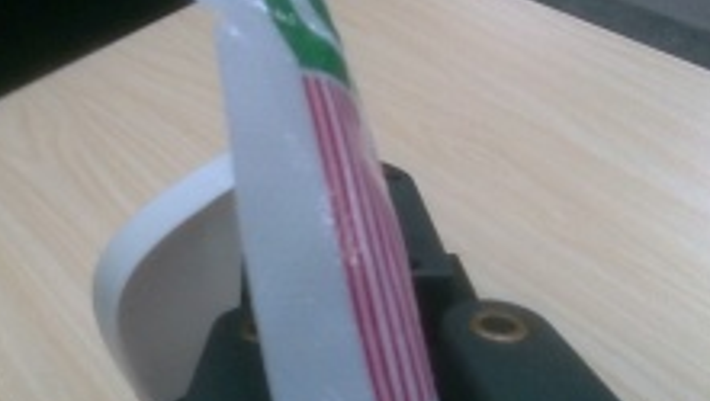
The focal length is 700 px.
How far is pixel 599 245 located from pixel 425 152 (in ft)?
0.358

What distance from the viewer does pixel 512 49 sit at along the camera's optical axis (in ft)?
1.620

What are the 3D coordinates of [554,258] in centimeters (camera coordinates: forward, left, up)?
(36.7, -9.9, -2.9)

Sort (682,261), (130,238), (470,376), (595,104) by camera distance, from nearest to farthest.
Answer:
(470,376)
(130,238)
(682,261)
(595,104)

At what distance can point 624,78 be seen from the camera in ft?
1.542

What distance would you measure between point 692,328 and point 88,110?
375 millimetres

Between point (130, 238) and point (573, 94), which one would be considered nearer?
point (130, 238)

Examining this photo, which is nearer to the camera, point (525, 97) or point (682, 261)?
point (682, 261)

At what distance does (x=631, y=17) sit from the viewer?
1.678 metres

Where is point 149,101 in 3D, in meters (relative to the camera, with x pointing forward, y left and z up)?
(0.465, 0.142, 0.069)

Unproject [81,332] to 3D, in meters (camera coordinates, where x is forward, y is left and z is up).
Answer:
(0.338, 0.137, -0.066)

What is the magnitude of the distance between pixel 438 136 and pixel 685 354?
0.177 metres

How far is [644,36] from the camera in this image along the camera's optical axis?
1.622 metres

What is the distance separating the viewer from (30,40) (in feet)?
2.307

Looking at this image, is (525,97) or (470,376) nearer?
(470,376)

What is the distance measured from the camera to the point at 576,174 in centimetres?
40.8

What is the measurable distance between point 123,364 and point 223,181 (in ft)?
0.164

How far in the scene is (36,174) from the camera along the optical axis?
16.40 inches

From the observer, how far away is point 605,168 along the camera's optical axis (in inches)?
16.22

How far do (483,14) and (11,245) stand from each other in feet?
1.198

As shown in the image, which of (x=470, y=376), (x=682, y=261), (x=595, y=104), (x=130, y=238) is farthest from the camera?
(x=595, y=104)

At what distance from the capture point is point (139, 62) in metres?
0.497

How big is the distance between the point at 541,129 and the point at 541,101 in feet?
0.089
